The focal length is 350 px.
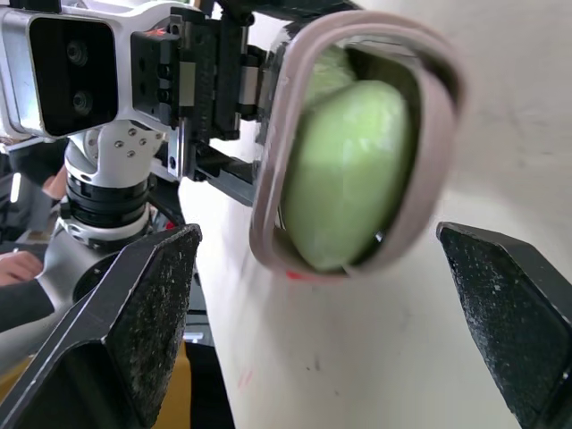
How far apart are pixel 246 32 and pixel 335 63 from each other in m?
0.084

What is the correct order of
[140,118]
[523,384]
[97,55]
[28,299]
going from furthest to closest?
[28,299], [140,118], [97,55], [523,384]

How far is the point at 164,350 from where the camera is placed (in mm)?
73

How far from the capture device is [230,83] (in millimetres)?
155

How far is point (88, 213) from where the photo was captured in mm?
266

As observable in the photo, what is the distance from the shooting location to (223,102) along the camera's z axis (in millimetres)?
156

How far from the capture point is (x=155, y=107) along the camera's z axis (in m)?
0.147

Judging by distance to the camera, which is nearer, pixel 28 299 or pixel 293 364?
pixel 293 364

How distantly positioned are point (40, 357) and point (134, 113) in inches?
5.02

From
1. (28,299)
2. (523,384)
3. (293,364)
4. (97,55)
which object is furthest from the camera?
(28,299)

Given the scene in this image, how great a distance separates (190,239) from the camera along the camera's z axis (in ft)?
0.301

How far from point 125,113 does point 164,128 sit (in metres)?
0.018

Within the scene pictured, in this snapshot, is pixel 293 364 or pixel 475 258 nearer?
pixel 475 258

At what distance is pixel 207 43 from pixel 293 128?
88 mm

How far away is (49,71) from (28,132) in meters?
0.024

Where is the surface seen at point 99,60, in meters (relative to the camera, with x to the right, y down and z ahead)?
(-0.073, -0.060, 0.136)

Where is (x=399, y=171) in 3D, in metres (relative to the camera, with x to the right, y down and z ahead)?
(0.025, -0.010, 0.078)

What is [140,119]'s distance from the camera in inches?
6.30

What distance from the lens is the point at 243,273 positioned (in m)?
0.348

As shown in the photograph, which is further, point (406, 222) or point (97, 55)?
point (97, 55)

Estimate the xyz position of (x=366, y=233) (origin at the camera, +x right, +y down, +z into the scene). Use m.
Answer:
(0.019, 0.004, 0.083)

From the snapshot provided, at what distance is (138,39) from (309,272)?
0.120m

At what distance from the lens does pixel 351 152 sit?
7.4 cm
